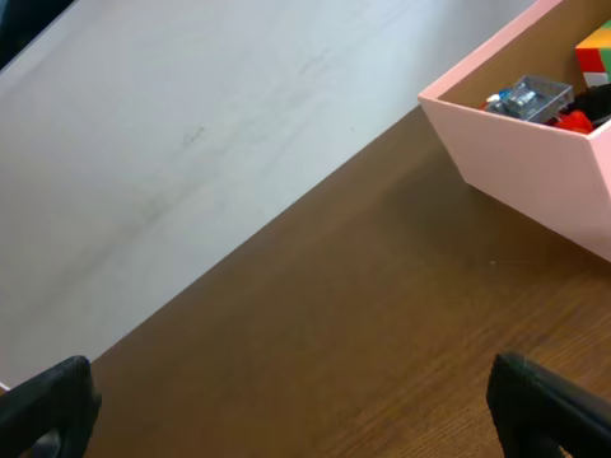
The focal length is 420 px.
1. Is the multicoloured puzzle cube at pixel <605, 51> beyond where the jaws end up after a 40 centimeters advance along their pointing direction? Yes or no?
No
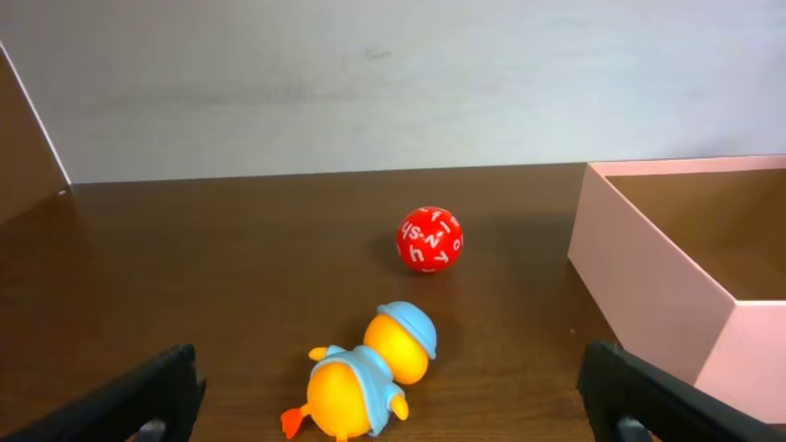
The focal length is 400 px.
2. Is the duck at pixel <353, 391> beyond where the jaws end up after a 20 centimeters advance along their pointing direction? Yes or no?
No
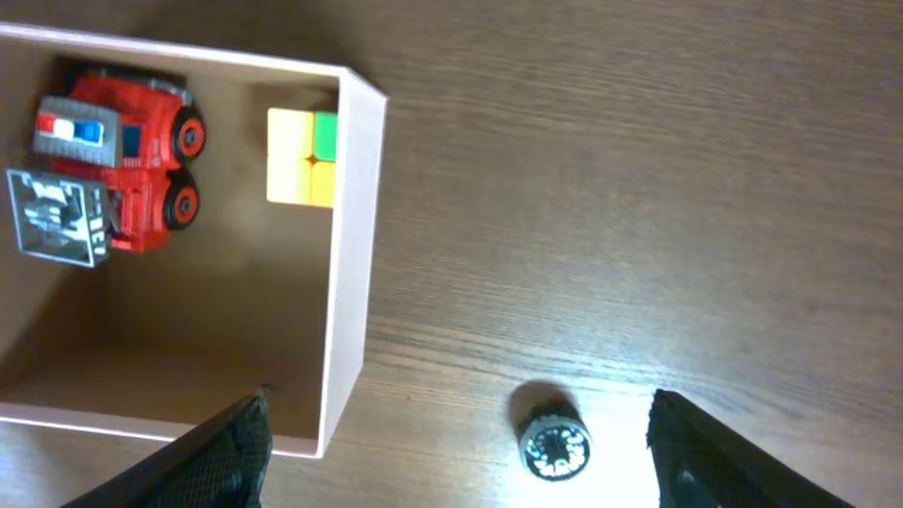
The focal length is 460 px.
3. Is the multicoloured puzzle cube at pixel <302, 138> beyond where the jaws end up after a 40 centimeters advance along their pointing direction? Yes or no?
No
